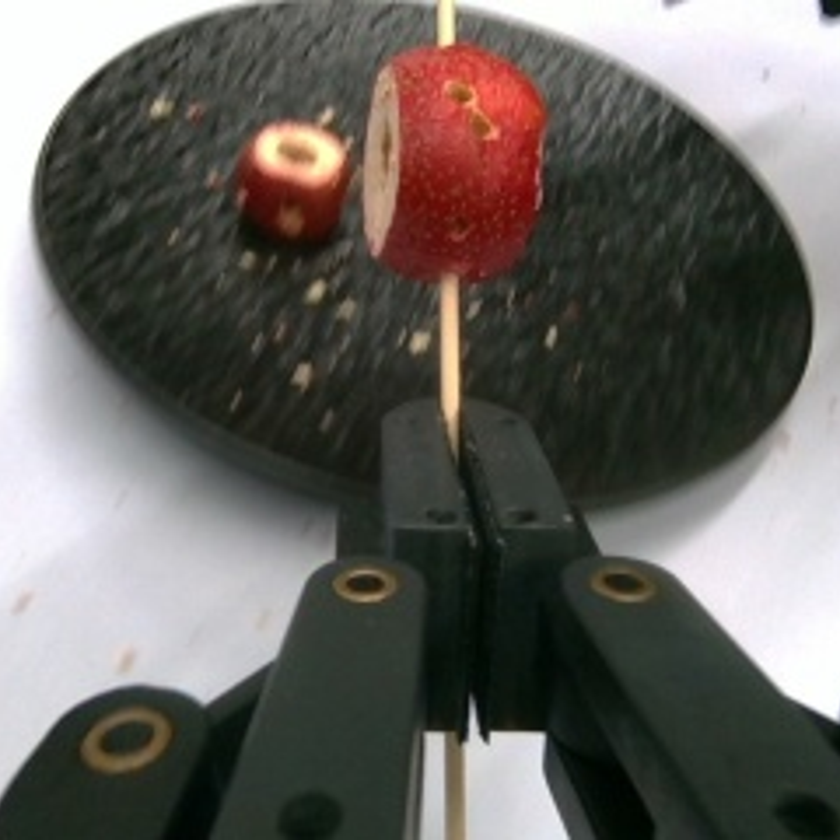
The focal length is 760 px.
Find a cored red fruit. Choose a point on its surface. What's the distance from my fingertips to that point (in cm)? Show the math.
Where the fingertips would meet: pixel (436, 471), depth ~ 11.4 cm
Cored red fruit: pixel (292, 166), depth ~ 19.2 cm
Forward = object depth - fingertip depth = 19.2 - 11.4 = 7.8 cm
Right of the fingertips ~ -3.0 cm
Down from the fingertips ~ -7.2 cm
Straight-line distance = sqrt(forward**2 + right**2 + down**2) = sqrt(7.8**2 + (-3.0)**2 + (-7.2)**2) = 11.0 cm
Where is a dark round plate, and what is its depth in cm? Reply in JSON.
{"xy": [635, 341], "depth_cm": 19.7}
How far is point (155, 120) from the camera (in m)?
0.215
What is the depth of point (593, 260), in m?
0.218
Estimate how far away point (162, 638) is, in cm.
14.7
